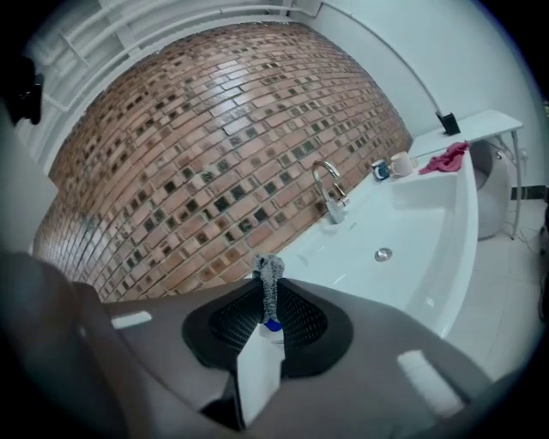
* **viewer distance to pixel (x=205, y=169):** 0.451 m
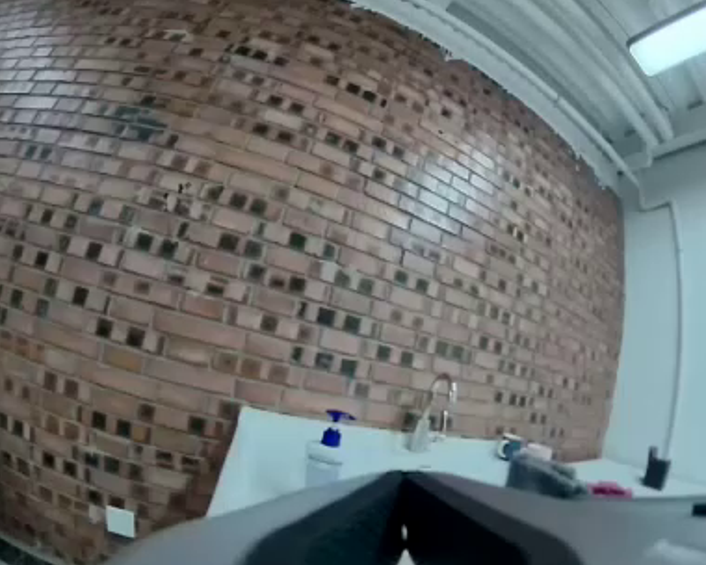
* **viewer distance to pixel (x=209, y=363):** 0.666 m
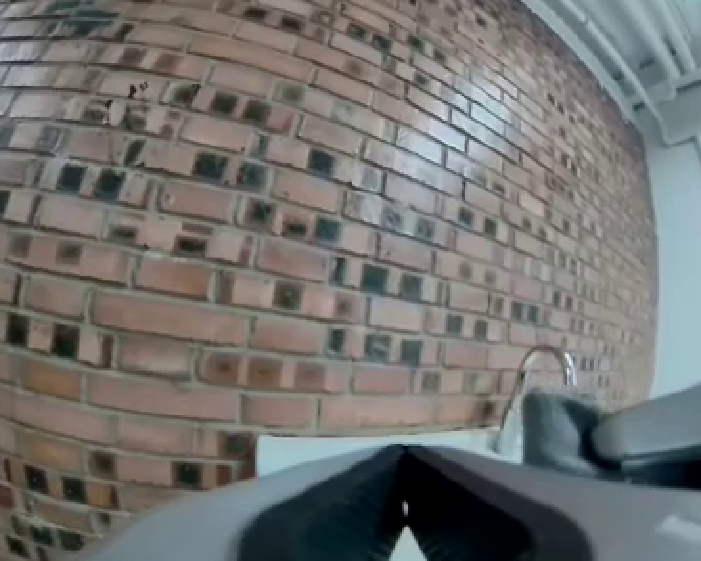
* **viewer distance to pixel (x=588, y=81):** 0.945 m
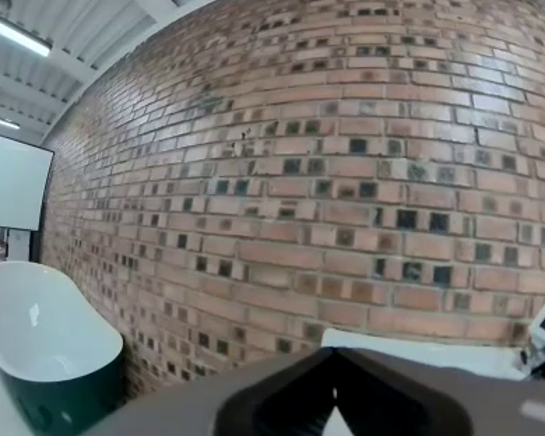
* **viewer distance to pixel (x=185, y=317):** 0.654 m
